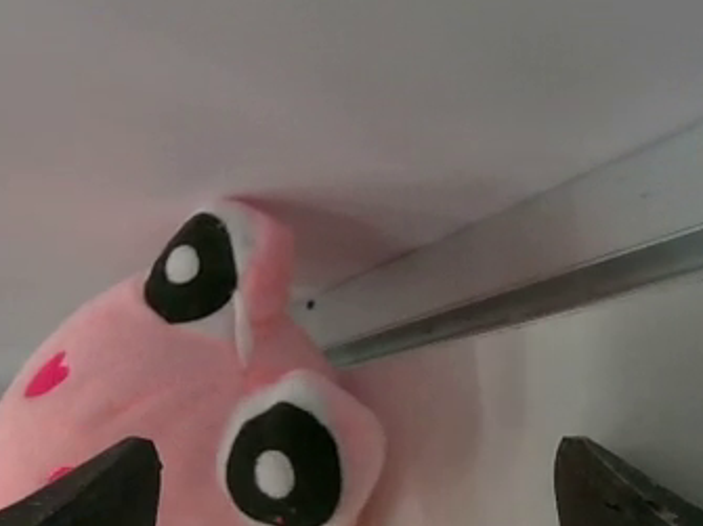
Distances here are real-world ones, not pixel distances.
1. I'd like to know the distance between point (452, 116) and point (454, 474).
Roughly 0.08 meters.
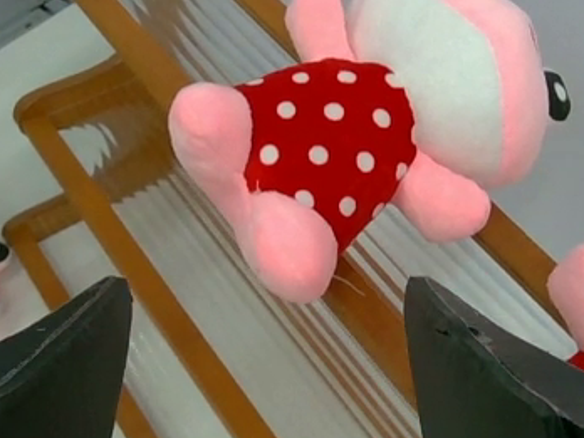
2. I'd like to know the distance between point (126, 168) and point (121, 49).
Roughly 0.27 meters.
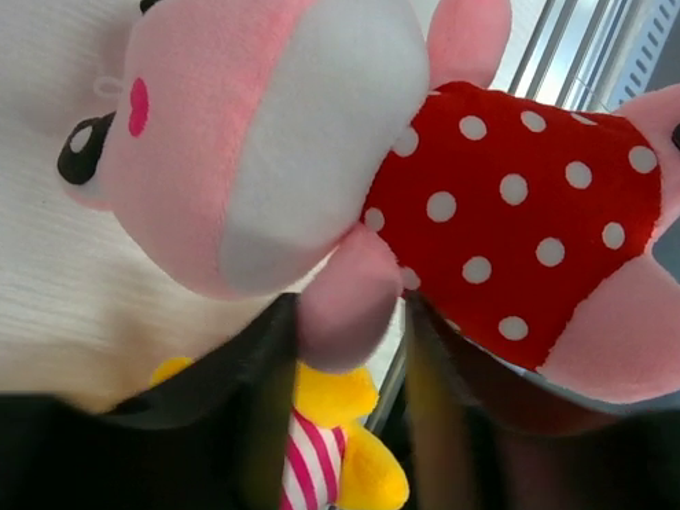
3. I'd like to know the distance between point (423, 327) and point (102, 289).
Roughly 0.17 meters.
